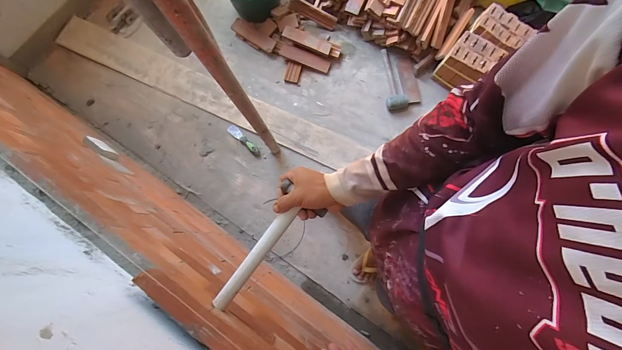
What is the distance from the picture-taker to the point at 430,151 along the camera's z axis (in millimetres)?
421

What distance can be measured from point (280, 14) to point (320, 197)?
125.7cm

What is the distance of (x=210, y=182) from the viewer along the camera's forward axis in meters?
1.362

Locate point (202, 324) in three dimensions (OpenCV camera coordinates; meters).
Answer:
(-0.156, 0.215, 0.452)

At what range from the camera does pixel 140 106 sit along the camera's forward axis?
1.407 metres

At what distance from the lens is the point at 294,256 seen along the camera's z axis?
1306mm

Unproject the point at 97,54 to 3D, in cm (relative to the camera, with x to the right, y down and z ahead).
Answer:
(-97.1, -54.8, 142.6)

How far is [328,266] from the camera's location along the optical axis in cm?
128.9

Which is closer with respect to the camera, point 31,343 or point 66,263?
point 31,343

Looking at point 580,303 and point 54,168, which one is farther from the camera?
point 54,168

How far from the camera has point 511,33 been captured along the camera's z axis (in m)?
1.246

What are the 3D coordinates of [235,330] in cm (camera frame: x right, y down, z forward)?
(-12.0, 24.7, 49.9)

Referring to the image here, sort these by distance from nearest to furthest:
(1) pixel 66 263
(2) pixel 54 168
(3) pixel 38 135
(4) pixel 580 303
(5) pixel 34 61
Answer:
(4) pixel 580 303, (1) pixel 66 263, (2) pixel 54 168, (3) pixel 38 135, (5) pixel 34 61

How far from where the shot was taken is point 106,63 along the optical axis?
4.720ft

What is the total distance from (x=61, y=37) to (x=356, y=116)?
4.618 feet

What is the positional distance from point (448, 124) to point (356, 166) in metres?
0.141

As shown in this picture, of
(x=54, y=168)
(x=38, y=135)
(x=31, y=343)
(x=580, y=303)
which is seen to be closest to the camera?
(x=580, y=303)

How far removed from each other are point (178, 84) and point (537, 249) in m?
1.499

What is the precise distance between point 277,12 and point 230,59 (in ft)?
1.018

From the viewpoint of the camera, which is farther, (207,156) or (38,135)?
(207,156)

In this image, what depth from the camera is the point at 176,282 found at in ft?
1.710

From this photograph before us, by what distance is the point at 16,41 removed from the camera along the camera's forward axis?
53.15 inches

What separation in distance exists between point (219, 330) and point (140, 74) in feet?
4.477
